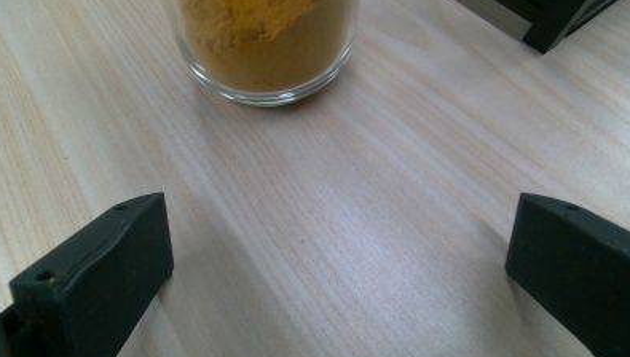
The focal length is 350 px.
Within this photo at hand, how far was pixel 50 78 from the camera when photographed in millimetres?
170

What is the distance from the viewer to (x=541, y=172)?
15.5 centimetres

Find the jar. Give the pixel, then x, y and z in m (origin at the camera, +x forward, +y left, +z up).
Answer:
(268, 40), at (0.130, 0.017, 0.052)

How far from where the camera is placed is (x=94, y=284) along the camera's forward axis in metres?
0.06

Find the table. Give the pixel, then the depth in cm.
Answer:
(385,190), 14.8 cm

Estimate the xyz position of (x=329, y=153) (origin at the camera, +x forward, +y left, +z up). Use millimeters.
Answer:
(156, -6, 11)

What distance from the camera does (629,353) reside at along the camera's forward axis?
69mm

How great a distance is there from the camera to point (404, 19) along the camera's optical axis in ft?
0.66

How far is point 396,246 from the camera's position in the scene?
0.14 m

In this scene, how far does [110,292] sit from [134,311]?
1.3cm

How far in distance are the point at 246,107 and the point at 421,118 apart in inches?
3.32

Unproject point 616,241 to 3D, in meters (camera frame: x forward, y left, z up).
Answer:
(0.071, -0.061, -0.013)

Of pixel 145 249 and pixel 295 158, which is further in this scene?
pixel 295 158

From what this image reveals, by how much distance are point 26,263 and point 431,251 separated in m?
0.15

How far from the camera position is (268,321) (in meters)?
0.12

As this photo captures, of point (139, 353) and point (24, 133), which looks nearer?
point (139, 353)

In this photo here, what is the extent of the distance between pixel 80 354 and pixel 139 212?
31 mm

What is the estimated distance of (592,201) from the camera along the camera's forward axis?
0.15 metres

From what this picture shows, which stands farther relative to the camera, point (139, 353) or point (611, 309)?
point (139, 353)
